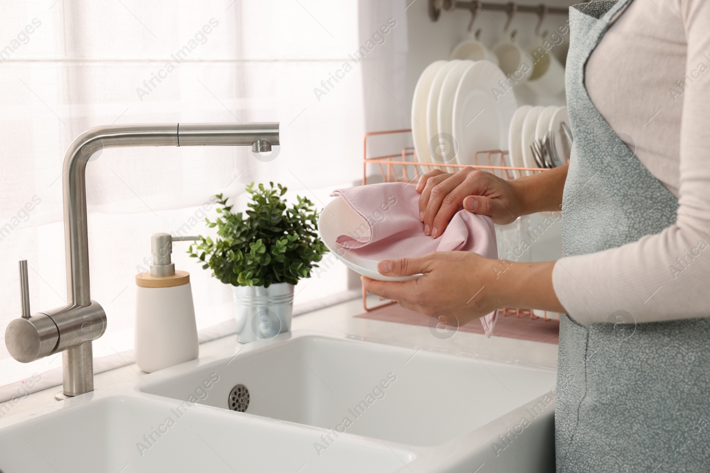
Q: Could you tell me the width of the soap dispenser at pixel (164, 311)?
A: Roughly 8 cm.
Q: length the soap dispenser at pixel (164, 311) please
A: Roughly 19 cm at its longest.
